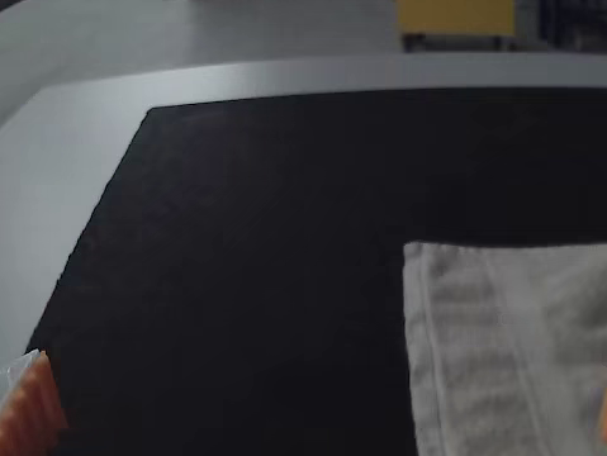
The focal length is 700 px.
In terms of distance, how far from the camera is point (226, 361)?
0.415 metres

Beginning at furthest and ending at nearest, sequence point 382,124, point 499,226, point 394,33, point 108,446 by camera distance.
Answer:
1. point 394,33
2. point 382,124
3. point 499,226
4. point 108,446

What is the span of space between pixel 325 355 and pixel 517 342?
0.385 ft

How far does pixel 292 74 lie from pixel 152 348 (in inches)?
24.61

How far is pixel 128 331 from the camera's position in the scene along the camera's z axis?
448 mm

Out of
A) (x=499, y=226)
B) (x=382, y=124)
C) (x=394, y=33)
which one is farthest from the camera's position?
(x=394, y=33)

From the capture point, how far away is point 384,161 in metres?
0.660

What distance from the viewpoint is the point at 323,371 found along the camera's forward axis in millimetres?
400

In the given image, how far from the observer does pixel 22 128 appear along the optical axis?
2.854ft

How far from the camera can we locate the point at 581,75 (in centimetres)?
94.0

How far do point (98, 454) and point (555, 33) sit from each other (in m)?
4.358

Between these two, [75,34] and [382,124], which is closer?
[382,124]

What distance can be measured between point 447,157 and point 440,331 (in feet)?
0.921

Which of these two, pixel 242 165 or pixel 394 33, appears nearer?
pixel 242 165

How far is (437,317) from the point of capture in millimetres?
435

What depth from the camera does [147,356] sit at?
423 millimetres

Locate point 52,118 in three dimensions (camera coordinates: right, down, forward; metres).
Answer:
(-0.348, -0.154, 0.896)

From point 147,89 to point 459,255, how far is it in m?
0.621

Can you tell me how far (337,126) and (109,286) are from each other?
0.348 metres

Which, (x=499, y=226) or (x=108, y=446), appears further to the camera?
(x=499, y=226)

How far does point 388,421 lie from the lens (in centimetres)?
36.0

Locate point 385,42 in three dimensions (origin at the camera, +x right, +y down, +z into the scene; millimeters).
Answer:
(463, -1068, 3866)

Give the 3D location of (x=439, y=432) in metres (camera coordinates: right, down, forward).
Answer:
(0.070, 0.107, 0.348)
